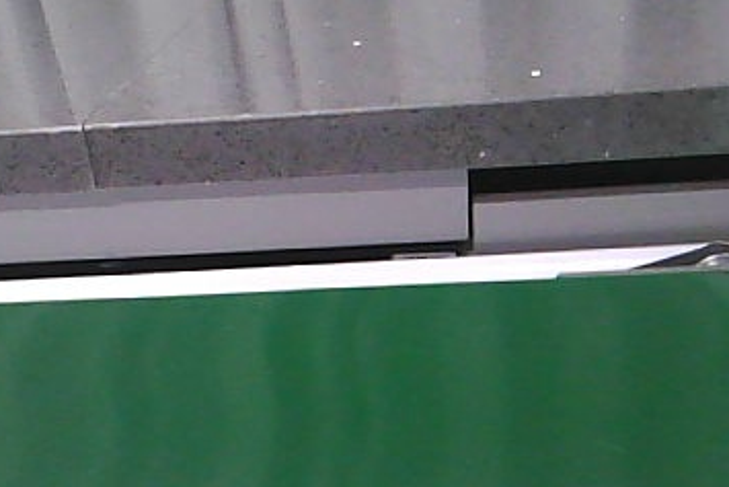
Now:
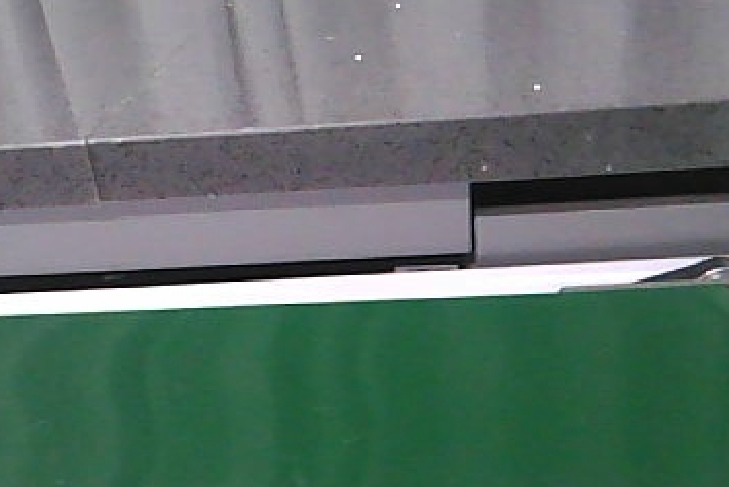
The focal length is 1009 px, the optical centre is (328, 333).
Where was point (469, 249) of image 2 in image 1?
[466, 236]
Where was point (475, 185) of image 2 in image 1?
[473, 172]
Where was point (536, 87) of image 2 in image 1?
[535, 72]
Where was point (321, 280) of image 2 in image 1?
[318, 267]
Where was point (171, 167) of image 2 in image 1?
[168, 153]
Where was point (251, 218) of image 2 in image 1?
[248, 205]
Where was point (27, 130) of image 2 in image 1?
[23, 115]
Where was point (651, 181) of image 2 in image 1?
[650, 168]
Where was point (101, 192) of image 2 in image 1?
[97, 178]
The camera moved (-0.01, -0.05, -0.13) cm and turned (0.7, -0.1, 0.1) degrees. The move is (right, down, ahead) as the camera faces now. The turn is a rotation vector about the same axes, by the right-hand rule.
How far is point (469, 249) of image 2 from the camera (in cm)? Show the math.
Same point in image 1: (466, 236)
Lens distortion: small
Without the rotation = (466, 236) rotated by (-0.7, 0.1, -0.1) degrees = (467, 248)
Shift in x = 467 - 469 = -2 px, too small to triangulate
Estimated depth ~ 61.8 cm
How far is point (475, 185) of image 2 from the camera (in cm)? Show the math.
Same point in image 1: (473, 172)
Lens distortion: small
Without the rotation = (473, 172) rotated by (-0.7, 0.1, -0.1) degrees = (474, 184)
Shift in x = 474 - 475 = -1 px, too small to triangulate
Estimated depth ~ 60.5 cm
